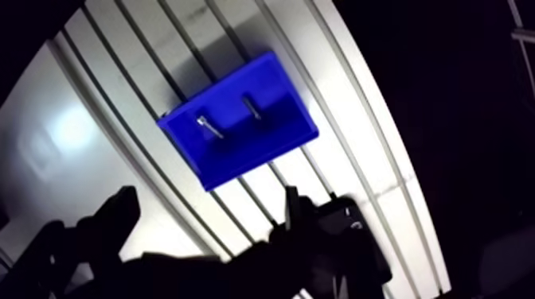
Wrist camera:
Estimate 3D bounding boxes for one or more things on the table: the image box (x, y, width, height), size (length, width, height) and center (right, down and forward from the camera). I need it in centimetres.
blue plastic tray: [158, 52, 160, 139]; [16.1, 10.1, 7.1]; [-3.9, -3.4, 35.7] cm

